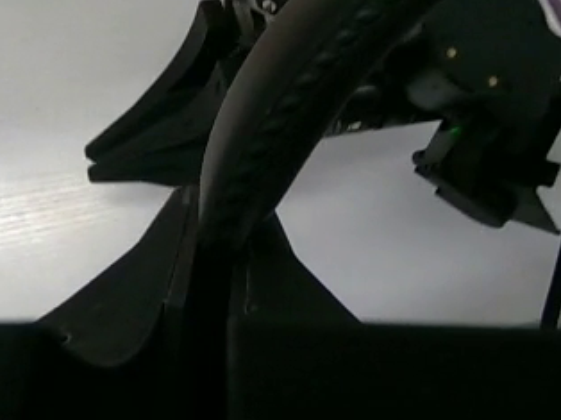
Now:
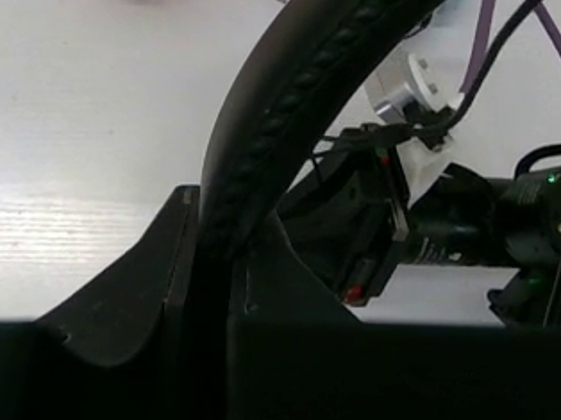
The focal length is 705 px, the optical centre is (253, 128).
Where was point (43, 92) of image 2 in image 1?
out of view
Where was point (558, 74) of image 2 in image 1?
out of view
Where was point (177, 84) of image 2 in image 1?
[95, 45]
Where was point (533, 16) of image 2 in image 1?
out of view
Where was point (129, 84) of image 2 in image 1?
[46, 55]
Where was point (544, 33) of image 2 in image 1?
out of view
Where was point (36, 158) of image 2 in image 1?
out of view
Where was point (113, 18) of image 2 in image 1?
out of view
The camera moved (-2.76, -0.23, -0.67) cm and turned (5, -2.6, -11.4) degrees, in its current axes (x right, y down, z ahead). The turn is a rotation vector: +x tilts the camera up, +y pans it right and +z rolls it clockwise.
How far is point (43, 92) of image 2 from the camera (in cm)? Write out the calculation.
In image 1: out of view, so can't triangulate
Estimated depth ≈ 54.7 cm
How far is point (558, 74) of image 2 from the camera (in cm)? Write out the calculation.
In image 1: out of view, so can't triangulate
Estimated depth ≈ 63.5 cm
